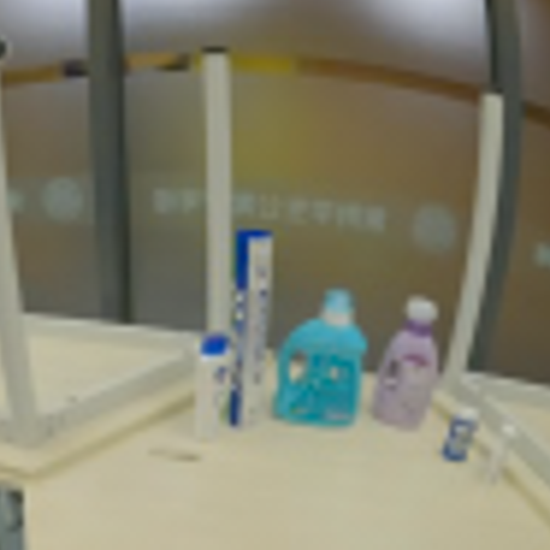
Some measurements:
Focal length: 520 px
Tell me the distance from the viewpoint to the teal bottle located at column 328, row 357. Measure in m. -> 1.023
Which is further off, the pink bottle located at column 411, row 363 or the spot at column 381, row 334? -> spot at column 381, row 334
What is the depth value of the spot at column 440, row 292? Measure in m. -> 1.352
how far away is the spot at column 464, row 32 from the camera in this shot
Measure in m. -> 1.138
